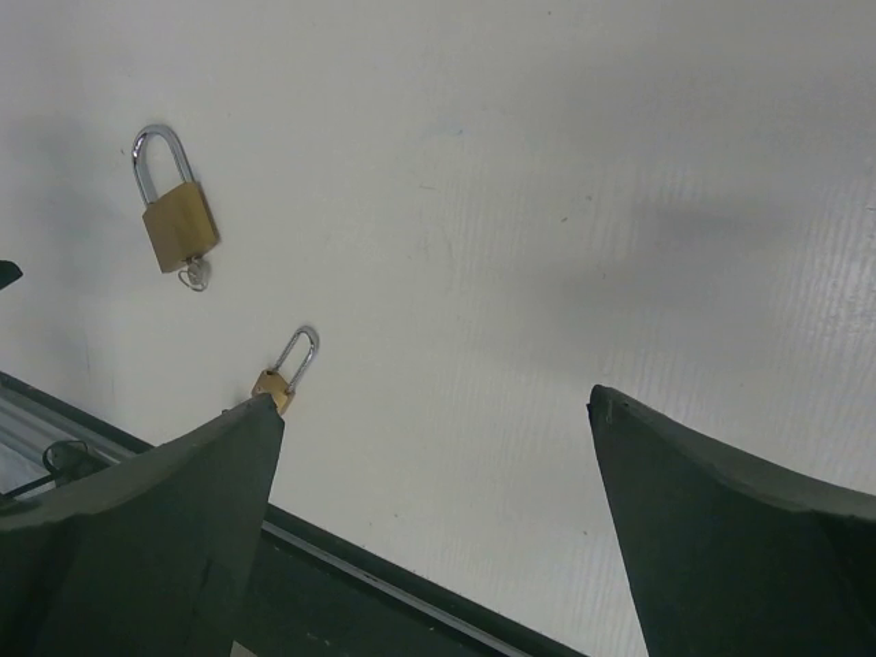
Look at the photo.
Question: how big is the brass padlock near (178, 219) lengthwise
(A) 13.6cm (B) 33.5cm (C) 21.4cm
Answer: A

